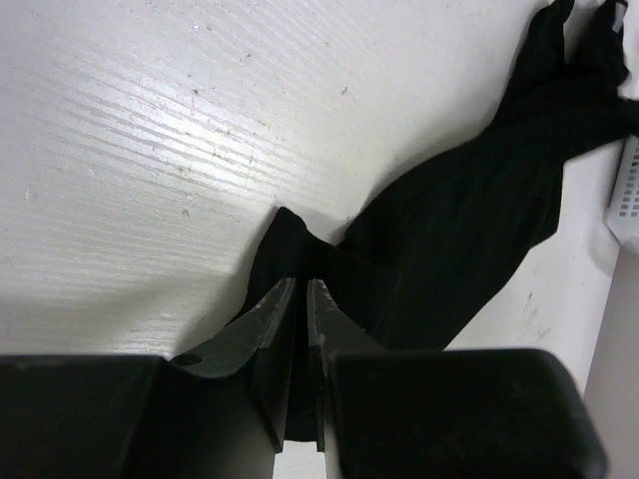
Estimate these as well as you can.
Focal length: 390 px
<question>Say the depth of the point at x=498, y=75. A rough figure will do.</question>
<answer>291 millimetres</answer>
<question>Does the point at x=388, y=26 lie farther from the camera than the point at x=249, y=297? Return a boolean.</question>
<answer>true</answer>
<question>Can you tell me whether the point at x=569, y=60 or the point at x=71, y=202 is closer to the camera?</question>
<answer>the point at x=71, y=202</answer>
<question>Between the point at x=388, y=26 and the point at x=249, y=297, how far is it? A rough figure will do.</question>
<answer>160 millimetres</answer>
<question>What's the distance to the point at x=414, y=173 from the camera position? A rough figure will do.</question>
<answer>232 millimetres</answer>
